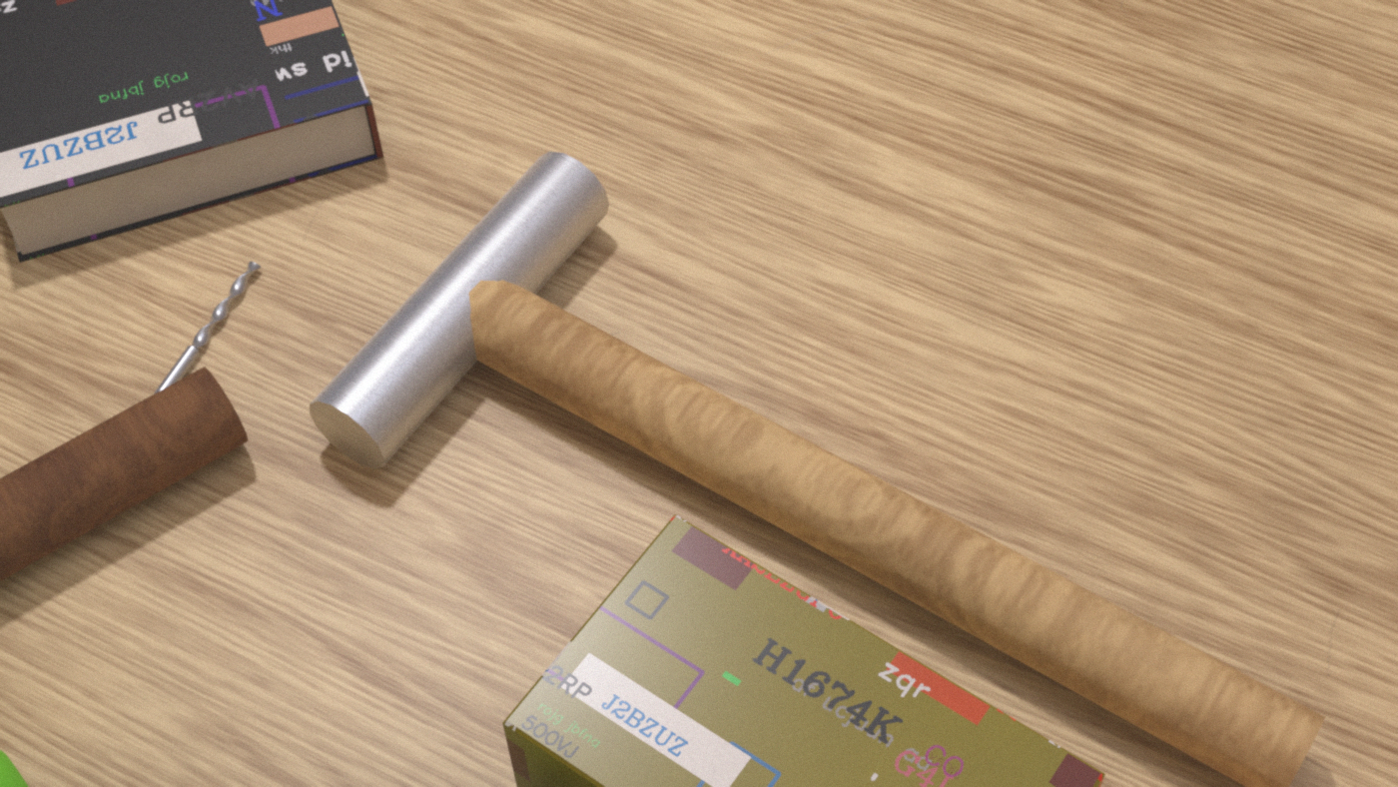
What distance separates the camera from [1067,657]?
495 millimetres

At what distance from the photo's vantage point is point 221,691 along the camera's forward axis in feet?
1.689

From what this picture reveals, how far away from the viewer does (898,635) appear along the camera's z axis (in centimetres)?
52.2

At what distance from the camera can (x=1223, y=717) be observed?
481 mm

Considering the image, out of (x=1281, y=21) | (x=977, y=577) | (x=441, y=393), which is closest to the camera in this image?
(x=977, y=577)

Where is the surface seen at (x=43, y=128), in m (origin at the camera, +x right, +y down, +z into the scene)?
(-0.202, -0.082, 0.595)

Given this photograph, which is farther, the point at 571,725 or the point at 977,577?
the point at 977,577

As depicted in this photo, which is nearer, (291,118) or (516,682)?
(516,682)

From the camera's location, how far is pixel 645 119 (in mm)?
629

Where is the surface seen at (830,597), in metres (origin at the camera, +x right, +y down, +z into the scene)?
(0.036, 0.056, 0.529)

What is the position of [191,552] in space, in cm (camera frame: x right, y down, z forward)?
(-14.2, 4.4, 53.9)

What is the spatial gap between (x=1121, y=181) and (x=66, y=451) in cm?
32.8

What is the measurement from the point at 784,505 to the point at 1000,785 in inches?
4.95

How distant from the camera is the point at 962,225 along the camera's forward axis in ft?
1.976

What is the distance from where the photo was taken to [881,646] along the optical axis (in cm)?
43.6

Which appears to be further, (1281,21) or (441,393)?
(1281,21)

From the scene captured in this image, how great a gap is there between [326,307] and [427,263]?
0.034m

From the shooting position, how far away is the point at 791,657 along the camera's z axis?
0.435m

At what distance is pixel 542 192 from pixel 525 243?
0.018 m

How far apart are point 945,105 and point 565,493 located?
189 millimetres

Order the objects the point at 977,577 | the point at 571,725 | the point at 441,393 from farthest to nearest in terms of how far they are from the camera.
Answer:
the point at 441,393 → the point at 977,577 → the point at 571,725

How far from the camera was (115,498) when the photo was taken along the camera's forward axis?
53.1cm
